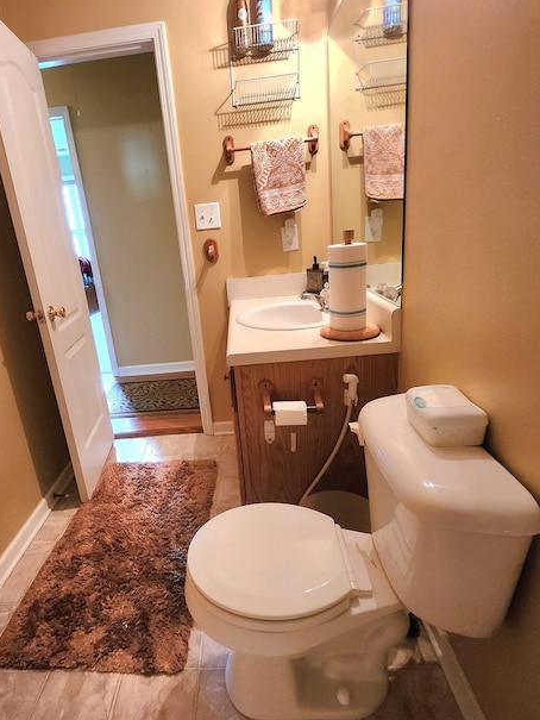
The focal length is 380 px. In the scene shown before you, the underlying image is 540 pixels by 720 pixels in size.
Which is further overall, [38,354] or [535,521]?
[38,354]

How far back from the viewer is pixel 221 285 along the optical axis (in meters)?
2.00

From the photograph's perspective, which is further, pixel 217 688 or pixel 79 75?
pixel 79 75

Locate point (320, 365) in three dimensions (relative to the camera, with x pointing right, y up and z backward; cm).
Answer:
(15, -2, -128)

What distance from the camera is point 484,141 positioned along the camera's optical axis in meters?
0.76

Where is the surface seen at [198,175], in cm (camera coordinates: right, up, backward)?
(-37, 91, -183)

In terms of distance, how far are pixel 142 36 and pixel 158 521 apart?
215 centimetres

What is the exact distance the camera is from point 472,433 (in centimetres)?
80

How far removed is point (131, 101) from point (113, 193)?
0.64 meters

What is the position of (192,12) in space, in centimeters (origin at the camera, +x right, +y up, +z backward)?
(-36, 154, -164)

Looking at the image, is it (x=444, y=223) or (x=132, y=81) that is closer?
(x=444, y=223)

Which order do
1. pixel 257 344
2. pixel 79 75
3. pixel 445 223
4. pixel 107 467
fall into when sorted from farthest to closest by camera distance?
pixel 79 75, pixel 107 467, pixel 257 344, pixel 445 223

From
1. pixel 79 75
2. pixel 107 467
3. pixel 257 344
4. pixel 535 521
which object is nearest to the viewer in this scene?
pixel 535 521

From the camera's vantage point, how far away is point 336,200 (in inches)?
72.2

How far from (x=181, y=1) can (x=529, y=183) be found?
5.96ft

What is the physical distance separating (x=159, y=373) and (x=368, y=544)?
2.62 meters

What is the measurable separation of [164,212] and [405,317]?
232cm

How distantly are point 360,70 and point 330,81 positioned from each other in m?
0.44

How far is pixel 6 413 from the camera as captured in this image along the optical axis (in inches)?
58.3

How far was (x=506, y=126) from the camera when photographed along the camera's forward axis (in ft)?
2.29

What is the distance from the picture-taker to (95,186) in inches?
110

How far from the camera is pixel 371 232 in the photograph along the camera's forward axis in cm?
144

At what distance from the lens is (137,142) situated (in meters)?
2.71
